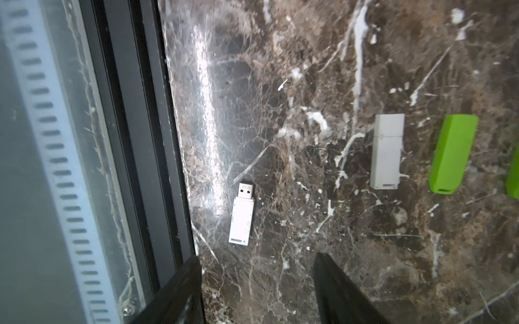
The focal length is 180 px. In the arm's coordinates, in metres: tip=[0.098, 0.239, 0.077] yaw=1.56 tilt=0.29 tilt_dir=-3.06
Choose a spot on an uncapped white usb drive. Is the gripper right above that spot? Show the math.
Uncapped white usb drive: at (242, 214)
Where the gripper would land: (262, 206)
Offset right in the image ≈ -0.017 m
Offset up in the image ≈ -0.005 m
Image right, in the arm's axes = (cos(yaw), sin(yaw)) = (cos(1.56), sin(1.56)) = (0.011, 1.000)
Image up, in the arm's axes = (-sin(yaw), cos(yaw)) = (-1.000, 0.011)
Move = offset right × image right + offset up × image up = -0.017 × (0.011, 1.000) + (-0.005) × (-1.000, 0.011) = (0.005, -0.017) m
Goal = tip + move = (0.098, 0.239) + (0.005, -0.017) = (0.103, 0.222) m
Distance to move = √(0.005² + (-0.017)²) = 0.018 m
Lined up (within 0.02 m)? 0.018 < 0.02, so yes
